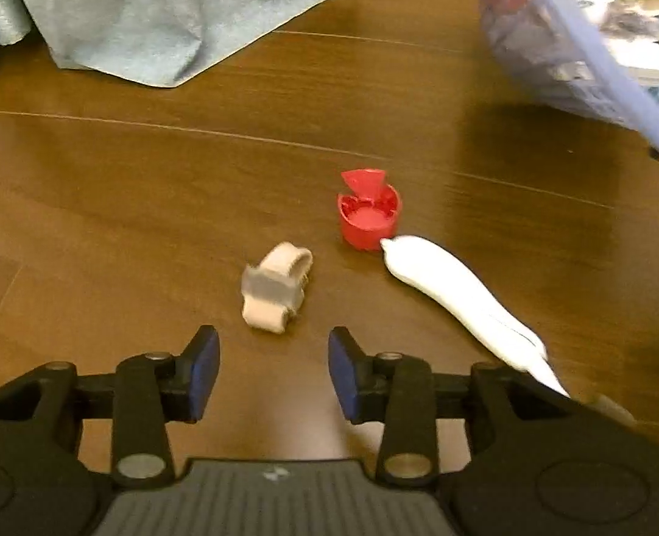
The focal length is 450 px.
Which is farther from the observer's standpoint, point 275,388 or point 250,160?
point 250,160

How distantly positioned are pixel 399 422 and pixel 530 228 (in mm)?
206

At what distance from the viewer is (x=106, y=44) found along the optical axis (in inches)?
12.72

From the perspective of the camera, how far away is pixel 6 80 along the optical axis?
0.349 metres

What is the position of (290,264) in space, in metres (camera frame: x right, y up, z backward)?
(-0.018, 0.001, -0.217)

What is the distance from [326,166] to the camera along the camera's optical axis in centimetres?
27.2

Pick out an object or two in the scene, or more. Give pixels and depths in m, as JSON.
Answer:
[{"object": "wooden floor", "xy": [92, 179], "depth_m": 0.275}, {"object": "white brush", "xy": [458, 296], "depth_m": 0.226}, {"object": "red cap", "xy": [368, 212], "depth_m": 0.242}, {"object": "beige taped roll", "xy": [277, 286], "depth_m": 0.214}]

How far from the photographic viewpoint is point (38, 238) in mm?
252

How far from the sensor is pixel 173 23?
1.013ft

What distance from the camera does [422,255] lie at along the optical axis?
0.236m

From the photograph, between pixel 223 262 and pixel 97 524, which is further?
pixel 223 262

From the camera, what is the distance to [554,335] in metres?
0.217

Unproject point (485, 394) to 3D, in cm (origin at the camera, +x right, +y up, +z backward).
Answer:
(3.1, -2.5, -8.4)

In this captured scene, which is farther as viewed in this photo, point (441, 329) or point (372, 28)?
point (372, 28)

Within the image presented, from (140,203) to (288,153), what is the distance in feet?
0.318

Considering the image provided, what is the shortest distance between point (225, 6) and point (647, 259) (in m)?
0.357

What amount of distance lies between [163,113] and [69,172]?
8.1 centimetres

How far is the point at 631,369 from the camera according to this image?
20.4 centimetres
